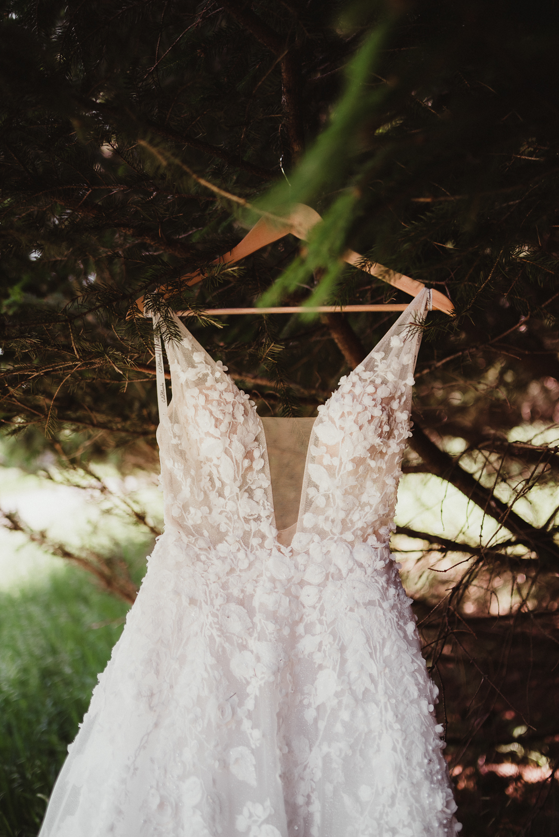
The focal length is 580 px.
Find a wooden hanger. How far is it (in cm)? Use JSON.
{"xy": [302, 231], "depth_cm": 77.7}
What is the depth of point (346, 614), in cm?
75.1
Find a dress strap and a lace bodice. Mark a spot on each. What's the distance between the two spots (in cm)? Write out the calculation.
Dress strap: at (160, 372), depth ~ 81.5 cm
Lace bodice: at (333, 460), depth ~ 80.6 cm
Offset across the image ~ 27.1 cm
Depth offset = 81.5 - 80.6 = 0.9 cm
Total distance = sqrt(offset across the image**2 + depth offset**2) = sqrt(27.1**2 + 0.9**2) = 27.1 cm
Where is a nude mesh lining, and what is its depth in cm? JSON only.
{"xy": [286, 466], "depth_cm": 89.4}
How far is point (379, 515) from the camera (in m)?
0.794
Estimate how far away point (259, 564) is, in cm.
78.6
